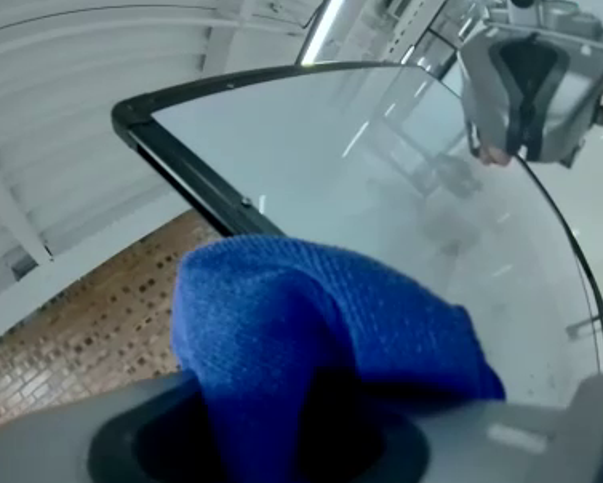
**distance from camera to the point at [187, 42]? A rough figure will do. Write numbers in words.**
one thousand seventy-seven millimetres

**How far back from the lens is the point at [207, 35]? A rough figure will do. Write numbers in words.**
one thousand one hundred forty-five millimetres

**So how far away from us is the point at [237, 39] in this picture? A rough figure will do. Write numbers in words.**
one thousand one hundred eighty-two millimetres

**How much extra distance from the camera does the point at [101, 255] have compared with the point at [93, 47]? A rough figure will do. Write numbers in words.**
five hundred ninety millimetres

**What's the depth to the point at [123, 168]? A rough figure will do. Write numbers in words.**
one thousand three hundred seventy-three millimetres

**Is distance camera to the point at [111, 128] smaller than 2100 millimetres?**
yep

